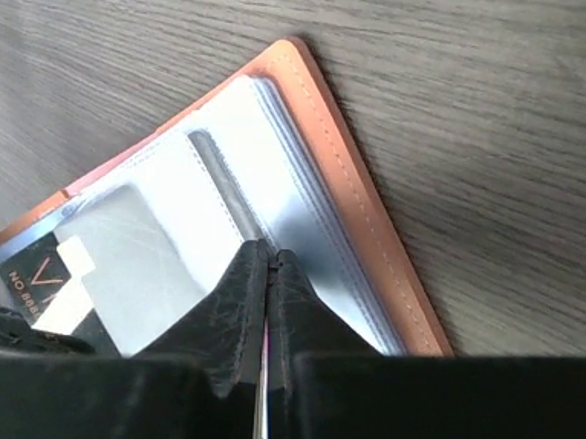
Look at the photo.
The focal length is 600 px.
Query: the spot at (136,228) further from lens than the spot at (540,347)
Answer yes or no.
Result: yes
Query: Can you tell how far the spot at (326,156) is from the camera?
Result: about 5.3 inches
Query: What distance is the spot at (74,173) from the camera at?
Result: about 10.1 inches
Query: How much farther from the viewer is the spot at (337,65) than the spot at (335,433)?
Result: about 3.8 inches
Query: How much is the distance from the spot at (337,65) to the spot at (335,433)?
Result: about 4.2 inches
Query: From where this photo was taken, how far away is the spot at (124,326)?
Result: about 7.2 inches
